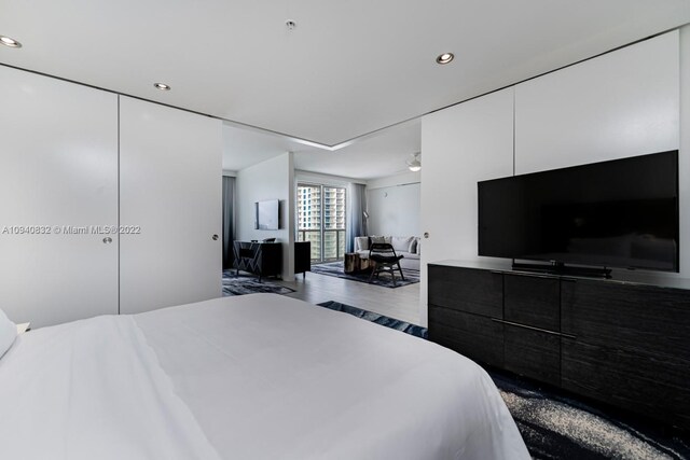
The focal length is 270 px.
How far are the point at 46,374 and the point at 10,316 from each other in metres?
2.11

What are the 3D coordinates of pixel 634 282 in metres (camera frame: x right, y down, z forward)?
(1.75, 0.32, 1.64)

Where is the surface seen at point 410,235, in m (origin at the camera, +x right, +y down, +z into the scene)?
(1.93, 0.16, 8.00)

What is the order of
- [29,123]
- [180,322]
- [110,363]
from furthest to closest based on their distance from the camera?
[29,123], [180,322], [110,363]

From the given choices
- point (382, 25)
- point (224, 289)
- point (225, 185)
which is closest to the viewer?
point (382, 25)

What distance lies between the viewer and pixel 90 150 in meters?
2.51

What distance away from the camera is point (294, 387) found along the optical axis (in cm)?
87

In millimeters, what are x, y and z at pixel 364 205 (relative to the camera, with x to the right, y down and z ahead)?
(670, -833, 9102)

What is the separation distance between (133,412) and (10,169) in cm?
277

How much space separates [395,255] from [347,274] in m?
1.33

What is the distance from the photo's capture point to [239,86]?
260 centimetres

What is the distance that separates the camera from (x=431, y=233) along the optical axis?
3158 mm

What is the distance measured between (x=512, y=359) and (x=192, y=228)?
336 centimetres

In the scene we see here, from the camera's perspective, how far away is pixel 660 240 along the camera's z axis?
1675 mm

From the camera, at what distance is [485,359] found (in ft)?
7.33

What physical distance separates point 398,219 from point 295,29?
683cm

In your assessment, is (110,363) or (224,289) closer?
(110,363)

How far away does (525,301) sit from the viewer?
202 cm

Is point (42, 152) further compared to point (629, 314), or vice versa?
point (42, 152)

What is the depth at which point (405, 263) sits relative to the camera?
696 cm

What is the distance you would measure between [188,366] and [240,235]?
6700 millimetres

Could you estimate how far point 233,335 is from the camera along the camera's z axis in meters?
1.29
